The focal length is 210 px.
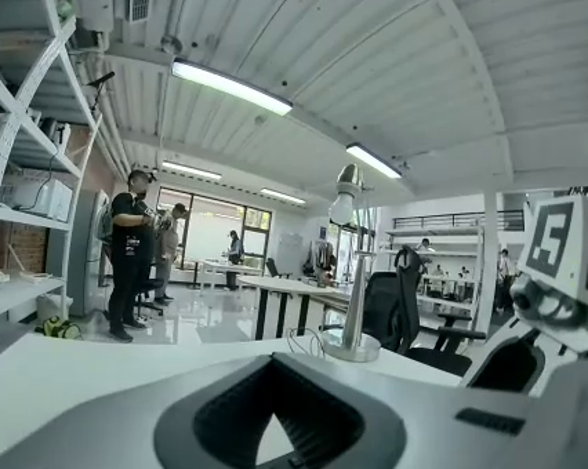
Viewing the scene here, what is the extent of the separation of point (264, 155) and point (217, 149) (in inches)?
35.96

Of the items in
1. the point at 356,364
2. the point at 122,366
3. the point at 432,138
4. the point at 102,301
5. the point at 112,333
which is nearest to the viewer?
the point at 122,366

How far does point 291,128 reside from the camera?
3038 millimetres

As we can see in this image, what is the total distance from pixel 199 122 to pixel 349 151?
229.8cm

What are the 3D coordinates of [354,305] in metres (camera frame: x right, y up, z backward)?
(0.150, -0.173, -0.490)

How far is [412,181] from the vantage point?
4278mm

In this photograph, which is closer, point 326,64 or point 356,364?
point 356,364

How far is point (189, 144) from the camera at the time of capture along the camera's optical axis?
3.484 m

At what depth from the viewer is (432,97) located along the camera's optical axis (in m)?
2.015

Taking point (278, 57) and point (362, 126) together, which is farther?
point (362, 126)

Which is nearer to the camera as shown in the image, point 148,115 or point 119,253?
point 119,253

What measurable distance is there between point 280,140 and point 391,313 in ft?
9.993

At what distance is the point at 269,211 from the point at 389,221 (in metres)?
2.950

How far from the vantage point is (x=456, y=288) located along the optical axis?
11.659 ft

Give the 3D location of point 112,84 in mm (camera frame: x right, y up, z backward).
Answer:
(-2216, 1971, -1771)

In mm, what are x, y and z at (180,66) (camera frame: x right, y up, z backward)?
(-940, 1485, -1397)

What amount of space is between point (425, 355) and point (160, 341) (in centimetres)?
236.8

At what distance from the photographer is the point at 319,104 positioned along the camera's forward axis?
2.479m

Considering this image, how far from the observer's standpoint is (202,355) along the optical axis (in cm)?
33.2

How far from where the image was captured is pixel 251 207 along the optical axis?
478.1 centimetres

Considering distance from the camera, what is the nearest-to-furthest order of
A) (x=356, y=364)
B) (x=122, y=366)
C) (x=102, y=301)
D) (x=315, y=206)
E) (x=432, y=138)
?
(x=122, y=366)
(x=356, y=364)
(x=102, y=301)
(x=432, y=138)
(x=315, y=206)

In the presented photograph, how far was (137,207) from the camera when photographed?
62.54 inches

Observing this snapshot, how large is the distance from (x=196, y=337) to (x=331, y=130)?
3248 mm
